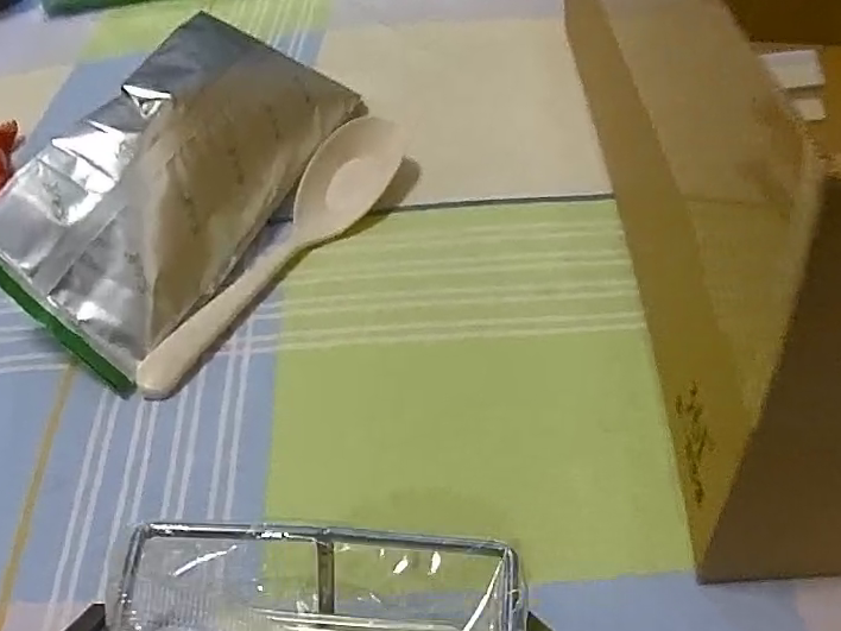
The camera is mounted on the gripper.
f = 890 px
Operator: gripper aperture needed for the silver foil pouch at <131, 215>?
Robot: 8.0 centimeters
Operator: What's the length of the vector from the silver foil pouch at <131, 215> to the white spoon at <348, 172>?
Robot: 10.0 centimeters
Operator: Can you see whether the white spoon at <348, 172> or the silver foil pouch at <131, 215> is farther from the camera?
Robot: the white spoon
